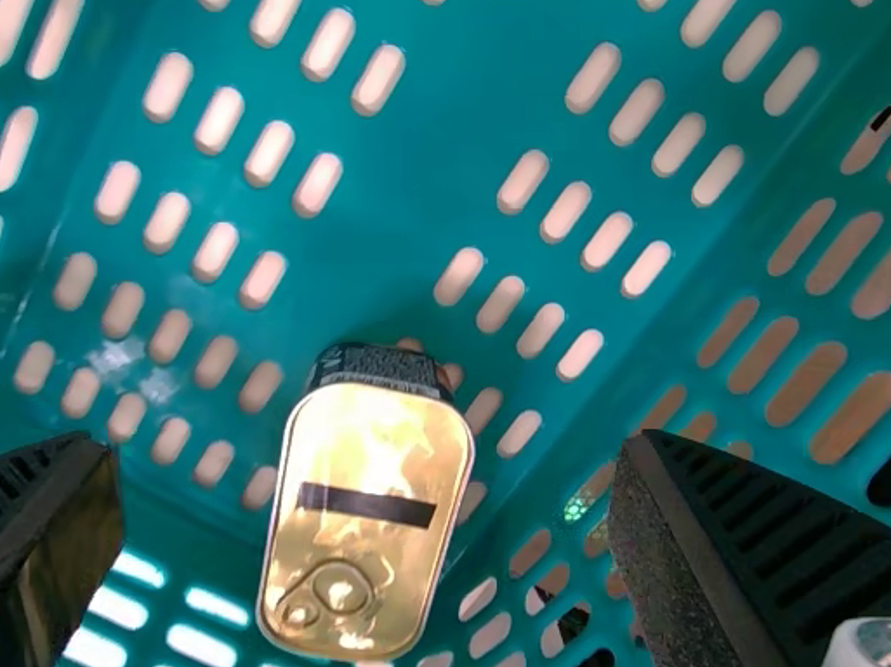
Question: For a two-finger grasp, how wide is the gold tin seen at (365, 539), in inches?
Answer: 2.2 in

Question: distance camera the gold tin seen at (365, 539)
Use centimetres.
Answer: 21.4 cm

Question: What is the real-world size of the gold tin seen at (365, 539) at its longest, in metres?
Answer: 0.107 m

